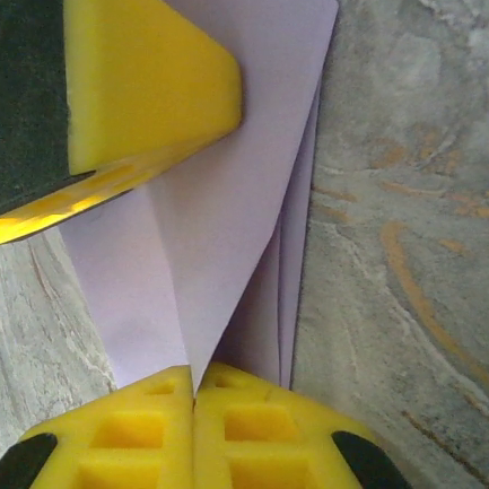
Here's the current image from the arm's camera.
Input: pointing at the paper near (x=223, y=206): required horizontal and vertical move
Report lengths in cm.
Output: right: 0.6, then up: 3.4
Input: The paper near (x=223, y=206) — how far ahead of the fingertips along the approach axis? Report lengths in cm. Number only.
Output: 1.7
